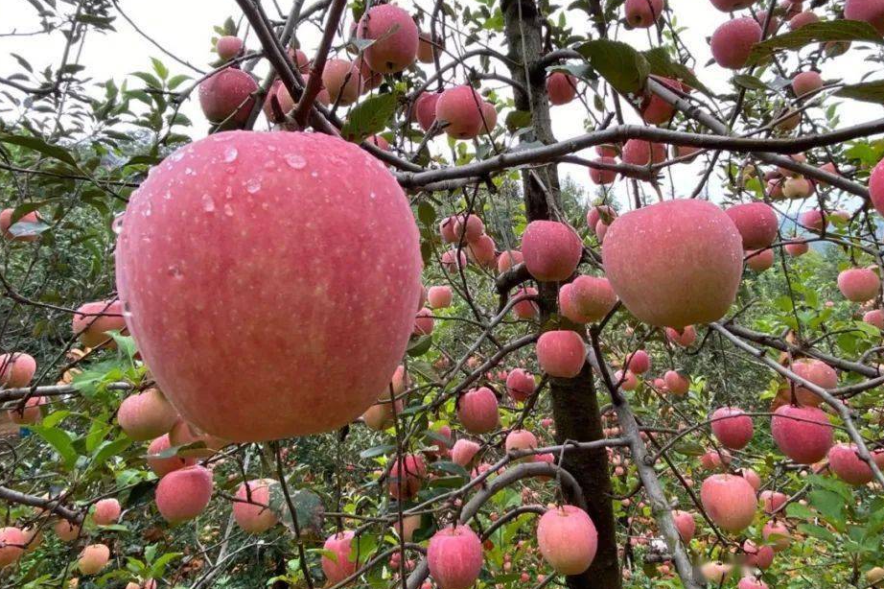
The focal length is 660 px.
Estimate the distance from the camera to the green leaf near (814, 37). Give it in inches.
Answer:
From where the picture was taken, the green leaf near (814, 37) is about 16.7 in away.
